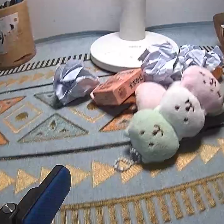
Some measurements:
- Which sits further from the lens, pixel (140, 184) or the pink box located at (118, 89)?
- the pink box located at (118, 89)
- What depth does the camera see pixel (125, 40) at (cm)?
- 34.8cm, roughly.
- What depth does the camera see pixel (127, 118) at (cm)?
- Somewhere near 22.4cm.
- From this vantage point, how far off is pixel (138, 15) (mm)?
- About 316mm.
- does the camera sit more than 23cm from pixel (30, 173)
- No
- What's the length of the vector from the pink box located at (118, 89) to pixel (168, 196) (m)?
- Around 0.122m.
